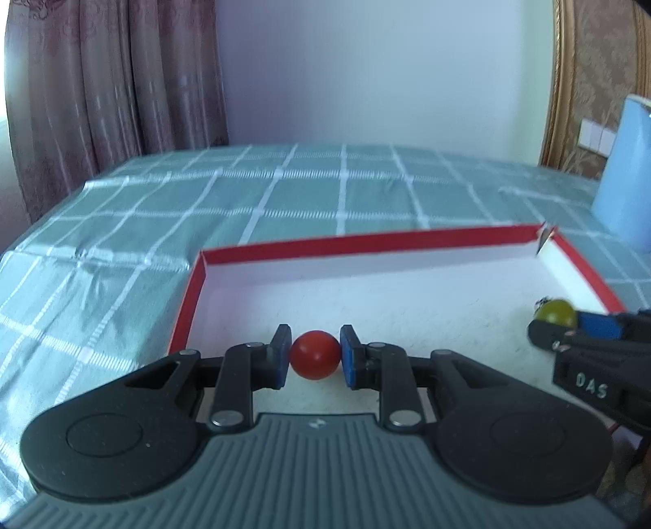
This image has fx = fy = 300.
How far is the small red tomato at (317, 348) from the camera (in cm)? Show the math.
Actual span ≈ 2.3 cm
Opposite edges: (307, 379), (323, 331)
Span in the image = √((323 - 307)² + (379 - 331)²) = 51 px
Depth = focal length × actual span / span in the image = 300 × 2.3 / 51 = 13.5 cm
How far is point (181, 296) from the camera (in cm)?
22.4
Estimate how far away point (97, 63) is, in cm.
52.8
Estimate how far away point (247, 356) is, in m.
0.09
